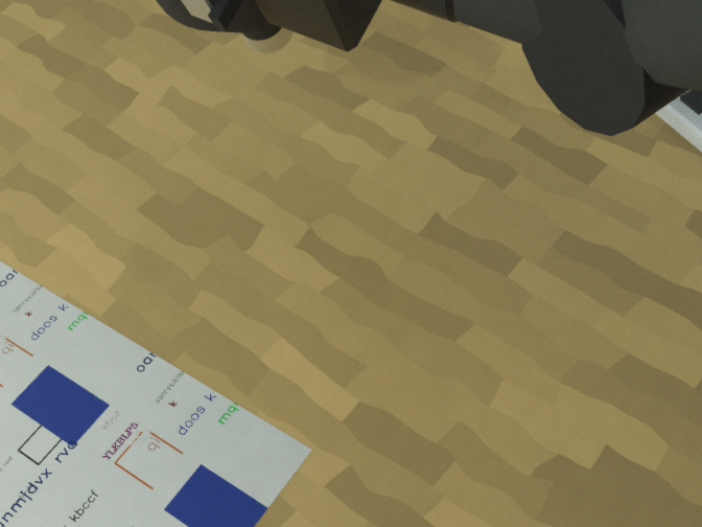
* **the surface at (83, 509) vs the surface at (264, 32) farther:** The surface at (264, 32).
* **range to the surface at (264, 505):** 48 cm.
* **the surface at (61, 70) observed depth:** 70 cm.
